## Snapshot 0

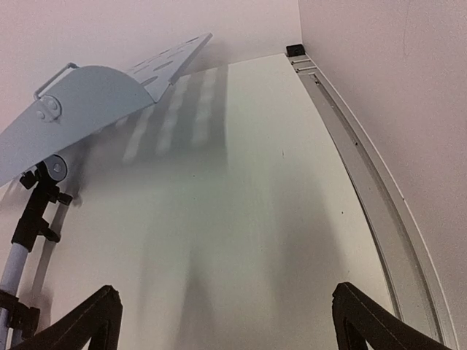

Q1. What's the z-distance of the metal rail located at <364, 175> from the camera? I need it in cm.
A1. 20.3

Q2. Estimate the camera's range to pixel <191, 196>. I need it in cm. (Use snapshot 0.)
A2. 22.3

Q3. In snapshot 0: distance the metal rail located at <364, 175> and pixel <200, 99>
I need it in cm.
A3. 22.7

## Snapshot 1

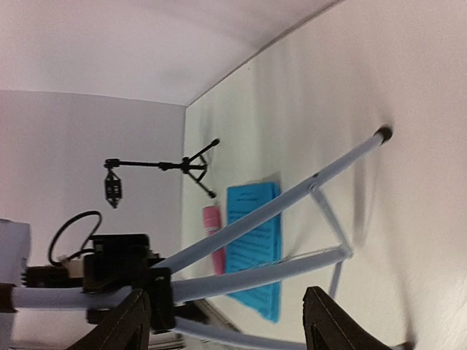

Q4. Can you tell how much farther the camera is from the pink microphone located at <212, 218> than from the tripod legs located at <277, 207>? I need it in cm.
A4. 47.7

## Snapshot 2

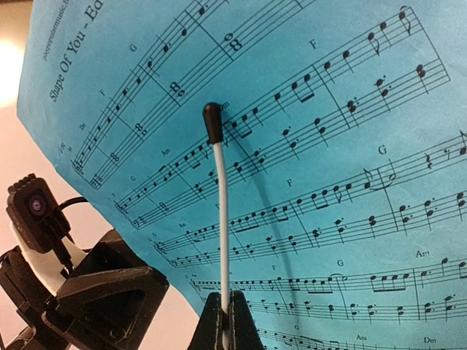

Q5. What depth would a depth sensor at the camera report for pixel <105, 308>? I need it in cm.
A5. 13.6

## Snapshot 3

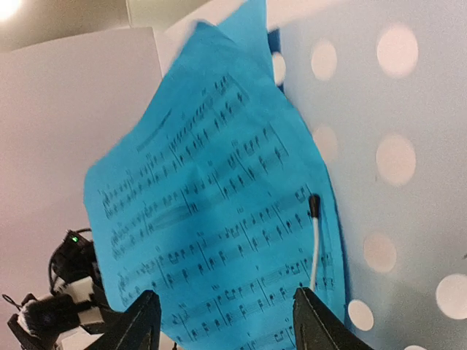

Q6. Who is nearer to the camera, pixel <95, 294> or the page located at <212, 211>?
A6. page located at <212, 211>

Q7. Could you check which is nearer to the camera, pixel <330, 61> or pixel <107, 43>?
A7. pixel <330, 61>

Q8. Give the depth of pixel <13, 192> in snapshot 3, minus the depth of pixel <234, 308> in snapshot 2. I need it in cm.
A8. 46.8

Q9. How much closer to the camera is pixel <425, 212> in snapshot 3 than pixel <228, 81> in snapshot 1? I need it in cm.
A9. 61.9

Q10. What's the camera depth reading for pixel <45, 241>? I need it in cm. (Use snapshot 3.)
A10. 61.6

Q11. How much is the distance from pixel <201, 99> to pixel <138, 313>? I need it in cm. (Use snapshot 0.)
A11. 26.5

